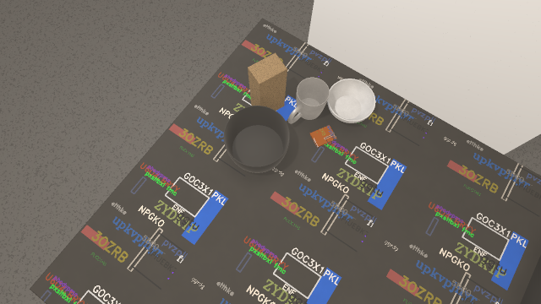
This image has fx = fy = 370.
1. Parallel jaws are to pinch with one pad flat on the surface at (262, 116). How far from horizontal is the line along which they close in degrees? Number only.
8
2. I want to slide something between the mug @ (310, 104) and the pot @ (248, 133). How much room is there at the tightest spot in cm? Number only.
1.6
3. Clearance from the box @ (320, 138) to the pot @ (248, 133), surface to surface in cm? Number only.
6.6
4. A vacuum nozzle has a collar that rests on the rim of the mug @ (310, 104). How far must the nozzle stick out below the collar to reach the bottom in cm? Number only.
8.3
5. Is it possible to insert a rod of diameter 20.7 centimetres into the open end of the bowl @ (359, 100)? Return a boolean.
False
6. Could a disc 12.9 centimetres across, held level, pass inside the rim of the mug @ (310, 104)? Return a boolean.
False
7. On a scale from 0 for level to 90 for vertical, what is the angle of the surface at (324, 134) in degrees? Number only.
0
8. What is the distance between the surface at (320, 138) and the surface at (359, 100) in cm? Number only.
14.2
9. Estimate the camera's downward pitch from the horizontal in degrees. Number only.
70
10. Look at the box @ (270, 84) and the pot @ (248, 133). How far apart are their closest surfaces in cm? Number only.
0.6
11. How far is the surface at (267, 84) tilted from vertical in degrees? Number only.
1
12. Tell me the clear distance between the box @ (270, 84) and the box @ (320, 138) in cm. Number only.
9.5
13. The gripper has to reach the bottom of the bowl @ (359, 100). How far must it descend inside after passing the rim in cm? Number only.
3.9
